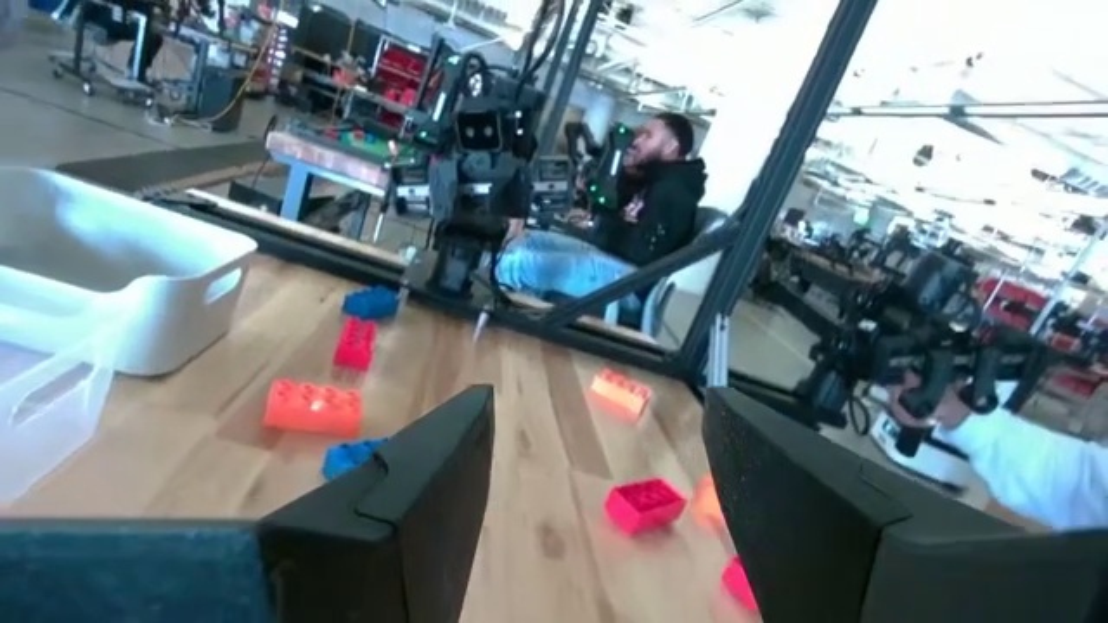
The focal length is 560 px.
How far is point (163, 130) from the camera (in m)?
4.083
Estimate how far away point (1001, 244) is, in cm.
379.7
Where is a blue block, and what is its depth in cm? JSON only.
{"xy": [340, 452], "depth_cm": 36.6}
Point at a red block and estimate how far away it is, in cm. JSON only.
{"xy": [644, 504], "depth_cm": 43.6}
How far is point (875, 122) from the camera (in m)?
4.029
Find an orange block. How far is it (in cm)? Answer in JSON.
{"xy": [617, 391], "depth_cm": 64.9}
